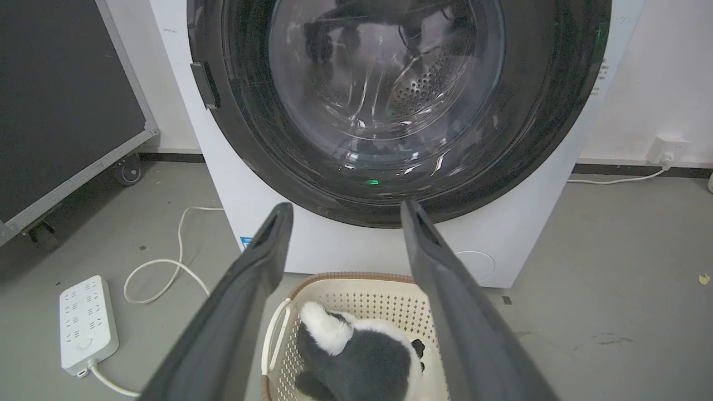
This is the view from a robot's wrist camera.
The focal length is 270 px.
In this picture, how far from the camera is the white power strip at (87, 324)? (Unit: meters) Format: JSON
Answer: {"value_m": 0.562}
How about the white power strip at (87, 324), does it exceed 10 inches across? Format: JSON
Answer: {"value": false}
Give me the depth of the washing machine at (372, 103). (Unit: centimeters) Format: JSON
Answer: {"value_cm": 42.6}
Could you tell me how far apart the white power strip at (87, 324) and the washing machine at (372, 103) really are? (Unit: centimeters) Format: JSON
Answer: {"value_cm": 75.4}
